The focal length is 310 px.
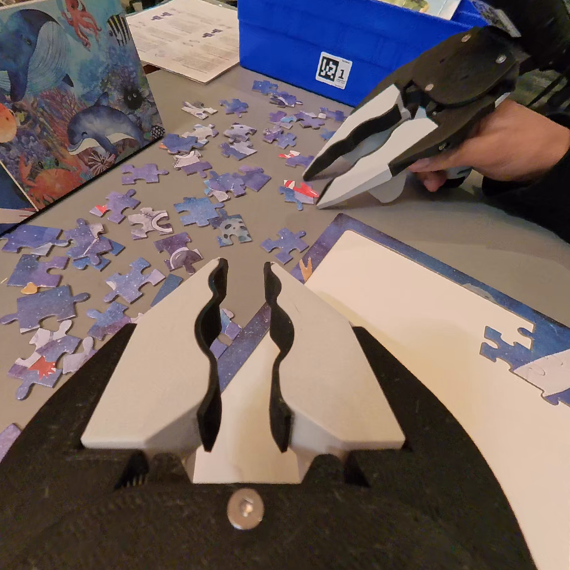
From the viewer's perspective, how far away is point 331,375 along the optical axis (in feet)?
0.262

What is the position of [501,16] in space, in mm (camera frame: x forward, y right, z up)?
(217, 133, 166)

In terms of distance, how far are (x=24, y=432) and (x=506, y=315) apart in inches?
11.63

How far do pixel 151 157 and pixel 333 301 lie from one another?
221 mm

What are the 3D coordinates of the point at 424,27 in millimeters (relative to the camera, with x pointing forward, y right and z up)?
(339, 137, 256)

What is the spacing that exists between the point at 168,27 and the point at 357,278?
0.522 m

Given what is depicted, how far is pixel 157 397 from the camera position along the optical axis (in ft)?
0.227

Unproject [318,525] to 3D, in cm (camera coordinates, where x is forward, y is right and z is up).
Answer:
(4.8, 0.5, -3.7)

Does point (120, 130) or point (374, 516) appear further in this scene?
point (120, 130)

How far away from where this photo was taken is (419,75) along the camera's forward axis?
0.265 m

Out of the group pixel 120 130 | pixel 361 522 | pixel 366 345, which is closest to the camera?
pixel 361 522

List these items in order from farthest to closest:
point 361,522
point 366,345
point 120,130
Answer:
point 120,130, point 366,345, point 361,522

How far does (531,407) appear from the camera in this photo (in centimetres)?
21.1

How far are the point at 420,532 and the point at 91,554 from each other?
0.049 m

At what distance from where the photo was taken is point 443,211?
1.056 feet

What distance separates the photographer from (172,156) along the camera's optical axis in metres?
0.300

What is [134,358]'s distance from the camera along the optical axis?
7.9 cm

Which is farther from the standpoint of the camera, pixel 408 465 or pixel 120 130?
pixel 120 130

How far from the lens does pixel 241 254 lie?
241 mm

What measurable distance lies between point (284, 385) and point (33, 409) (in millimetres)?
158

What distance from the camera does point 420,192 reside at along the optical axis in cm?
33.6

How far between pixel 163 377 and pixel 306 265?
184mm
